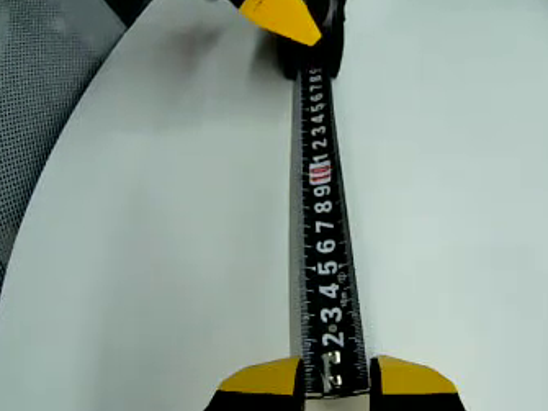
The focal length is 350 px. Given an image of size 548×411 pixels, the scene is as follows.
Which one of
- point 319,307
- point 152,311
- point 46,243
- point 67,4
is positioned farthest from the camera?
point 67,4

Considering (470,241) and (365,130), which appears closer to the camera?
(470,241)

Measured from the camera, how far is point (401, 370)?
90 mm

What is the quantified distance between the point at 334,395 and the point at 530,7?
0.451 m

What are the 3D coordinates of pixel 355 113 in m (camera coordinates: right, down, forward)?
(0.051, -0.058, 0.208)

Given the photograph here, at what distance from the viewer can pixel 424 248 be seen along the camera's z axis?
0.491 ft

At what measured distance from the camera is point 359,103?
8.39 inches

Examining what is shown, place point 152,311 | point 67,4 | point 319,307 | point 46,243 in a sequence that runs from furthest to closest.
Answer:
point 67,4
point 46,243
point 152,311
point 319,307

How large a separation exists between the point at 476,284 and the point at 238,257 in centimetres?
11.2

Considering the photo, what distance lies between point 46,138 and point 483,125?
344 mm

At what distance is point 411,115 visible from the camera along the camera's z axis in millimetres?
200

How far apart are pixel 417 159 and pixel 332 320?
0.105 meters

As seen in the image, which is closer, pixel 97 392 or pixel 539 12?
pixel 97 392

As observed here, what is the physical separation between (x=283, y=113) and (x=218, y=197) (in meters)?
0.073

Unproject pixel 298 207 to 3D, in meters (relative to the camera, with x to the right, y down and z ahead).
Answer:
(0.011, 0.001, 0.160)

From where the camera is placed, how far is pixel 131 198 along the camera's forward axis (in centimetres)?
18.9

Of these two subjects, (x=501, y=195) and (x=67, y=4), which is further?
(x=67, y=4)

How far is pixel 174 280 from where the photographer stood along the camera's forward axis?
0.159m

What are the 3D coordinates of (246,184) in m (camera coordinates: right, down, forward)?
(-0.015, -0.011, 0.185)

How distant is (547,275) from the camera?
0.129 m

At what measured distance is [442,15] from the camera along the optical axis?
0.270 metres

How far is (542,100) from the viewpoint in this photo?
0.630ft

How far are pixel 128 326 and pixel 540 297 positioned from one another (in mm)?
197
